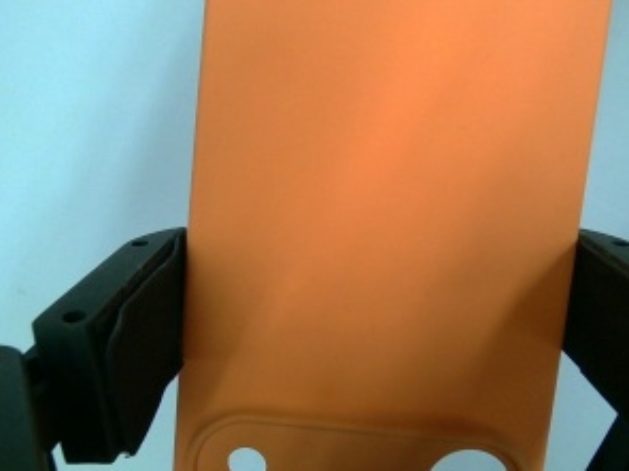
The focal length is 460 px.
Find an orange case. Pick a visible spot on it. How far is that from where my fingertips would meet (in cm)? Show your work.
Where the fingertips would meet: pixel (385, 263), depth ≈ 11.2 cm
Orange case: pixel (396, 113), depth ≈ 8.0 cm
Forward = object depth − fingertip depth = 8.0 − 11.2 = -3.2 cm
Right of the fingertips ≈ -0.1 cm
Down from the fingertips ≈ -2.7 cm
Distance = √(forward² + right² + down²) = √((-3.2)² + (-0.1)² + (-2.7)²) = 4.2 cm
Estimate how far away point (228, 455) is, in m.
0.087
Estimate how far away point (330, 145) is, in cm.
8.1
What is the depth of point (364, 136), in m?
0.081
